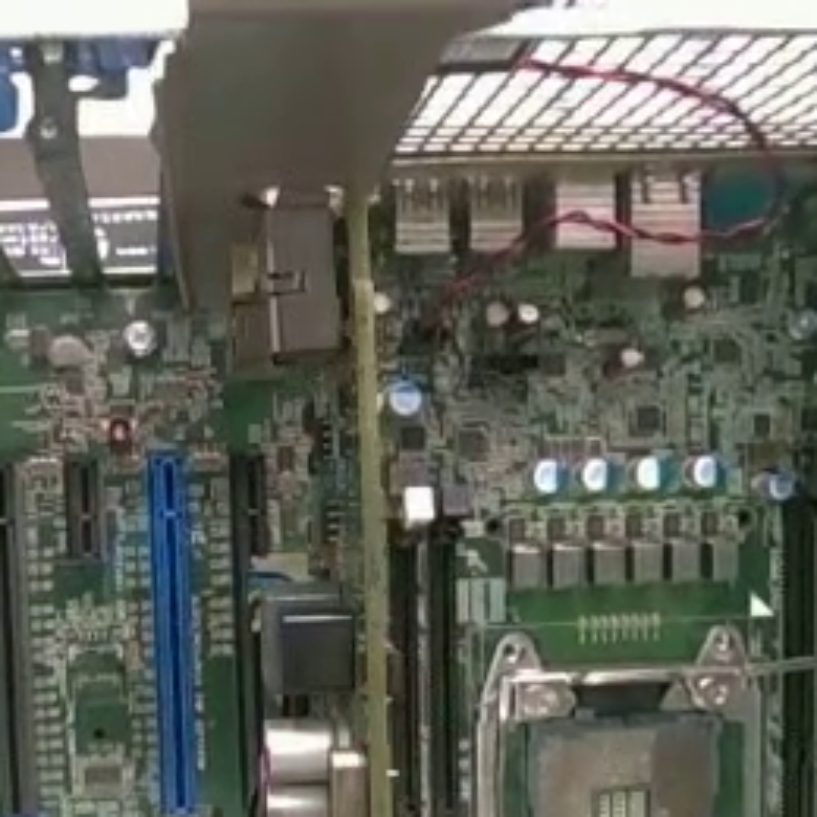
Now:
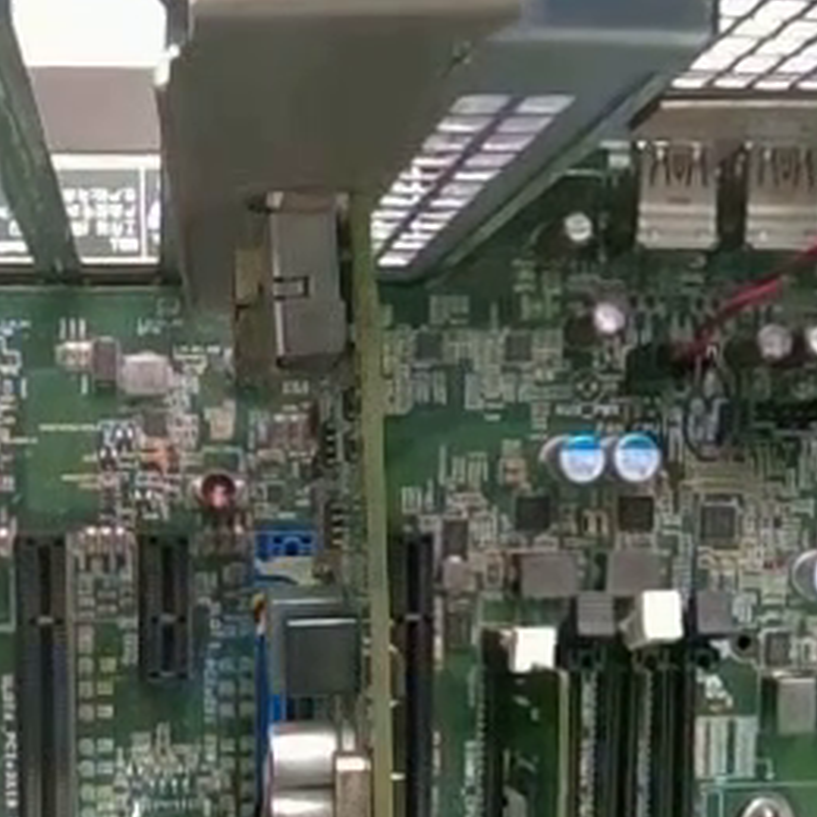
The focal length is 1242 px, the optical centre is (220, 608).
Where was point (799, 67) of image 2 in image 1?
[474, 135]
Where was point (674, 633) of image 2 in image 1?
[428, 515]
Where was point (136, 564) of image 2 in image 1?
[64, 481]
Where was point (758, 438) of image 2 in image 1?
[495, 382]
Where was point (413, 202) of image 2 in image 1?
hidden
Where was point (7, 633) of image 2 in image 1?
out of view
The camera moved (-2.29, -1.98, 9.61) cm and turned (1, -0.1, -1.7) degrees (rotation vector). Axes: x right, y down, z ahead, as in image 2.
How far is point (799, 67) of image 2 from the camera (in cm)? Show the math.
Same point in image 1: (474, 135)
Lens distortion: small
Without the rotation = (474, 135) rotated by (-1, 0.1, 1.7) degrees = (488, 167)
Parallax in x = 488 − 799 = -311 px
Pixels from centre = 488 − 220 = 268 px
Depth = (focal length × move right − pixels from centre × move ahead) ÷ parallax = (1242 × (-2.29) − 268 × 9.61) ÷ (-311) = (-2844.18 − 2575.48) ÷ (-311) = -5419.66 ÷ (-311) = 17.4 cm
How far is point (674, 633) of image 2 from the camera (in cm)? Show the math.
Same point in image 1: (428, 515)
Lens distortion: small
Without the rotation = (428, 515) rotated by (-1, 0.1, 1.7) degrees = (432, 543)
Parallax in x = 432 − 674 = -242 px
Pixels from centre = 432 − 220 = 212 px
Depth = (focal length × move right − pixels from centre × move ahead) ÷ parallax = (1242 × (-2.29) − 212 × 9.61) ÷ (-242) = (-2844.18 − 2037.32) ÷ (-242) = -4881.5 ÷ (-242) = 20.2 cm
